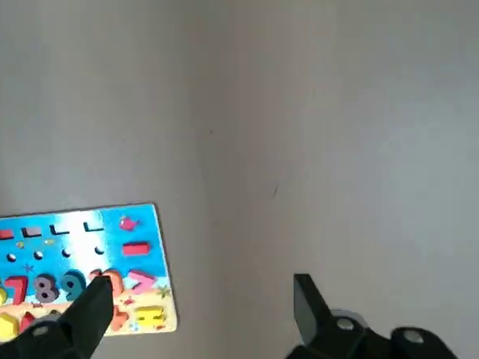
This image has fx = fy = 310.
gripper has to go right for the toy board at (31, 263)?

no

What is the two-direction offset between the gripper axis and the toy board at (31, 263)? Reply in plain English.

Aligning the claw with the toy board at (31, 263) in the end effector's frame takes 24.2 centimetres to the left and 9.9 centimetres down.

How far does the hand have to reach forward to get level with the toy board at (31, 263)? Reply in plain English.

The gripper's remaining advance to be level with the toy board at (31, 263) is 23.8 centimetres.

